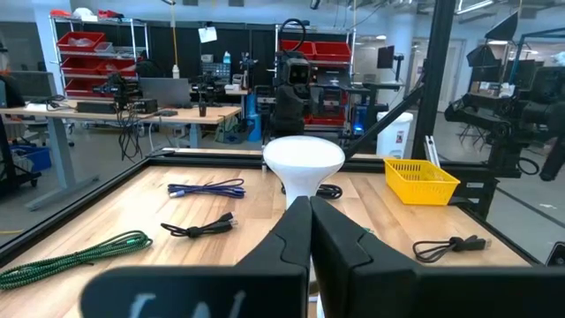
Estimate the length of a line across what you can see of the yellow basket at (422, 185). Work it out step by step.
Actual span ~ 14.7 cm
Edges: (387, 181), (457, 183)
Apparent span = sqrt((457 - 387)**2 + (183 - 181)**2) = 70 px
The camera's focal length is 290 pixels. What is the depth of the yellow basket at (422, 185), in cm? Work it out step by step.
Depth = focal length * actual span / apparent span = 290 * 14.7 / 70 = 60.9 cm
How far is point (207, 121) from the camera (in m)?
1.907
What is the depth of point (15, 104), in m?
2.089
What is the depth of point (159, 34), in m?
4.475
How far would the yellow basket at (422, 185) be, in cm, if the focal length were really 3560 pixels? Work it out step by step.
Depth = focal length * actual span / apparent span = 3560 * 14.7 / 70 = 747.6 cm
